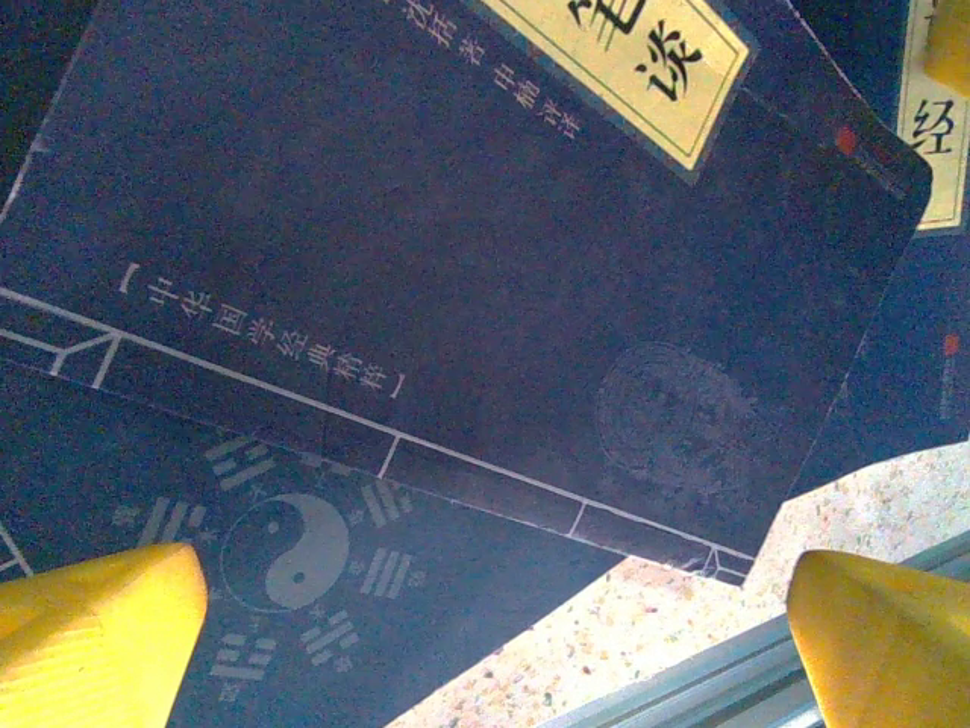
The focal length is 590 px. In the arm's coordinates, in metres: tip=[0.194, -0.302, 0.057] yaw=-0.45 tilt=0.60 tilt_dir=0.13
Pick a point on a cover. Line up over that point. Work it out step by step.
Cover: at (455, 258)
Spot straight below the gripper: (411, 505)
Offset right in the image ≈ 0.007 m
Offset up in the image ≈ 0.051 m
Image right, in the arm's axes = (cos(yaw), sin(yaw)) = (cos(-0.45), sin(-0.45)) = (0.900, -0.435)
Image up, in the arm's axes = (-sin(yaw), cos(yaw)) = (0.435, 0.900)
Move = offset right * image right + offset up * image up = 0.007 * (0.900, -0.435) + 0.051 * (0.435, 0.900) = (0.028, 0.043) m
Goal = tip + move = (0.194, -0.302) + (0.028, 0.043) = (0.222, -0.259) m
Length of the move = sqrt(0.028^2 + 0.043^2) = 0.051 m
Already lined up (within 0.02 m)? 0.051 >= 0.02, so no
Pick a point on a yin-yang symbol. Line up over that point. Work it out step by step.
Yin-yang symbol: at (296, 561)
Spot straight below the gripper: (411, 505)
Offset right in the image ≈ -0.023 m
Offset up in the image ≈ -0.007 m
Image right, in the arm's axes = (cos(yaw), sin(yaw)) = (cos(-0.45), sin(-0.45)) = (0.900, -0.435)
Image up, in the arm's axes = (-sin(yaw), cos(yaw)) = (0.435, 0.900)
Move = offset right * image right + offset up * image up = -0.023 * (0.900, -0.435) + (-0.007) * (0.435, 0.900) = (-0.024, 0.004) m
Goal = tip + move = (0.194, -0.302) + (-0.024, 0.004) = (0.170, -0.298) m
Length of the move = sqrt((-0.024)^2 + 0.004^2) = 0.024 m
Already lined up (within 0.02 m)? 0.024 >= 0.02, so no
